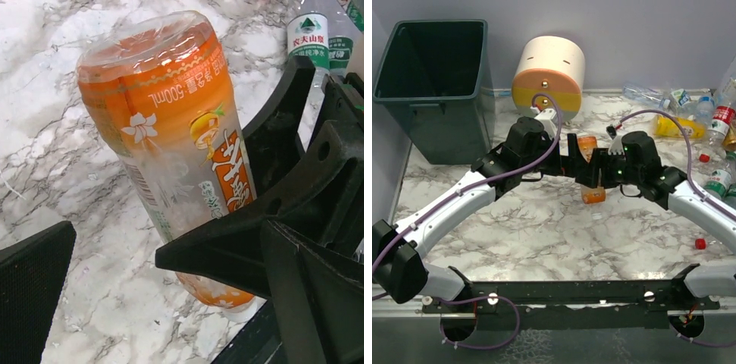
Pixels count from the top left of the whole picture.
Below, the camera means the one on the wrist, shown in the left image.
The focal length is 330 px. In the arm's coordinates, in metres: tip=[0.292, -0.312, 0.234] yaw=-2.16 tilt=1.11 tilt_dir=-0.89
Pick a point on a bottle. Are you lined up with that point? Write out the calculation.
Bottle: at (169, 128)
Spot straight below the gripper: (62, 231)
Error right in the picture ≈ -0.011 m (as if seen from straight overhead; perspective puts the point's pixel right of the landing spot)
Error up in the picture ≈ 0.038 m
Picture right, in the arm's axes = (cos(yaw), sin(yaw)) = (cos(-2.16), sin(-2.16)) = (-0.556, -0.831)
Picture up, in the arm's axes = (-sin(yaw), cos(yaw)) = (0.831, -0.556)
Move = error right × picture right + error up × picture up = -0.011 × (-0.556, -0.831) + 0.038 × (0.831, -0.556) = (0.038, -0.012) m
Target = tip + move = (0.292, -0.312) + (0.038, -0.012) = (0.330, -0.324) m
Length of the move = √(0.038² + (-0.012)²) = 0.040 m
Lined up (within 0.02 m)? 0.040 ≥ 0.02, so no
